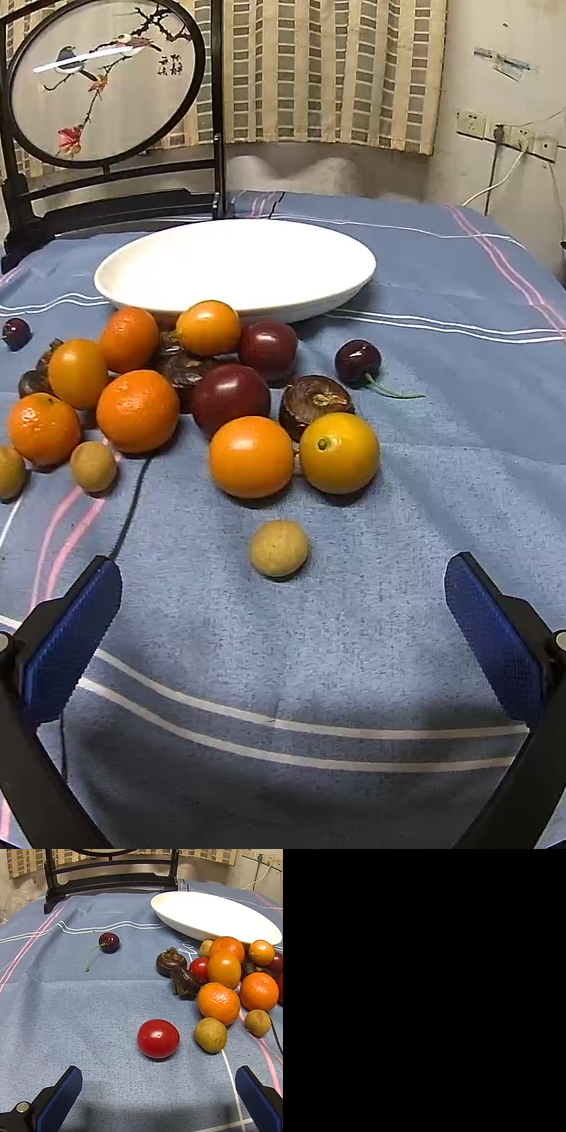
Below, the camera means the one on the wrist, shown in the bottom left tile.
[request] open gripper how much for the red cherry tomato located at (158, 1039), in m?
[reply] 0.033 m.
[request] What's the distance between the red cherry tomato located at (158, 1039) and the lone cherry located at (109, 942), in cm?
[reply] 16.2 cm.
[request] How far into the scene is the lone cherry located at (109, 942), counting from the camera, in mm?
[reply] 230 mm.
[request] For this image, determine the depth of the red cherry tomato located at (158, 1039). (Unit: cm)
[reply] 13.5 cm.
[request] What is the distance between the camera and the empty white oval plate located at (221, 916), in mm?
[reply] 349 mm.
